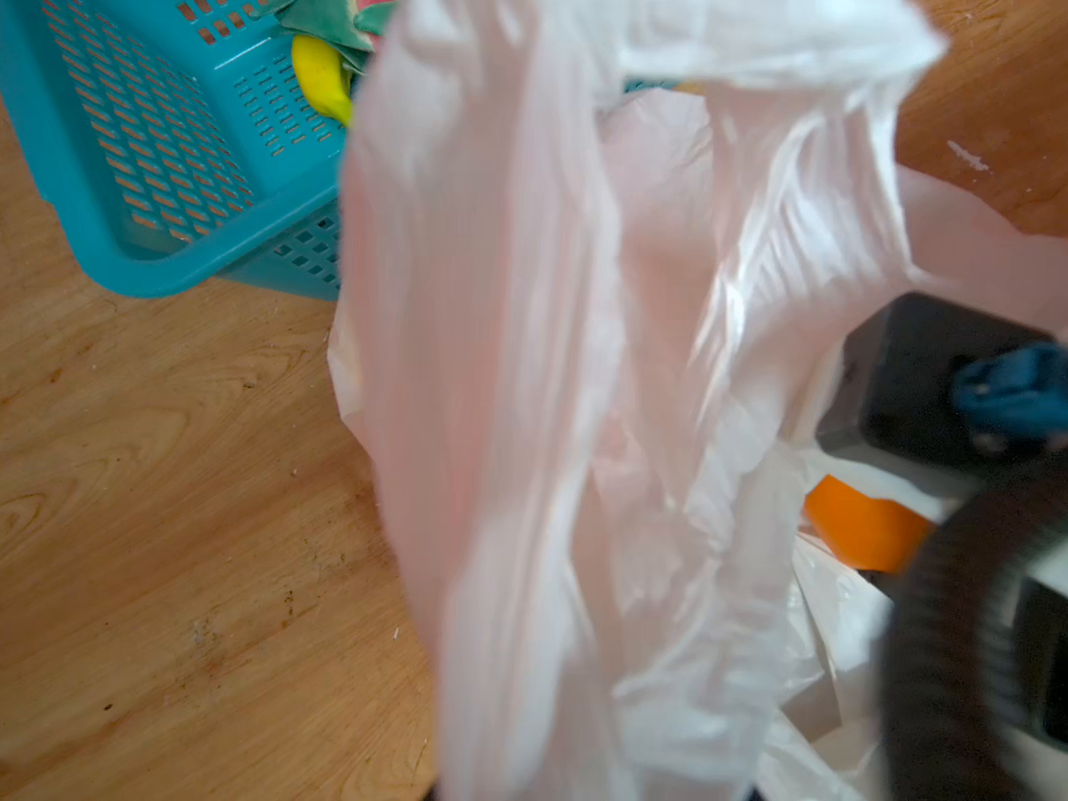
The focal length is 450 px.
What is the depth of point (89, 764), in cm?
22.2
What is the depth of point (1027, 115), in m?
0.284
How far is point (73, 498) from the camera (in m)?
0.252
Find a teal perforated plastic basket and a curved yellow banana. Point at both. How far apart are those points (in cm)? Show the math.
Teal perforated plastic basket: pixel (181, 154), depth ~ 23.7 cm
Curved yellow banana: pixel (320, 68), depth ~ 26.9 cm
Offset in the image plane ~ 8.3 cm
Depth offset = 26.9 - 23.7 = 3.2 cm
Distance = sqrt(offset in the image plane**2 + depth offset**2) = sqrt(8.3**2 + 3.2**2) = 8.9 cm
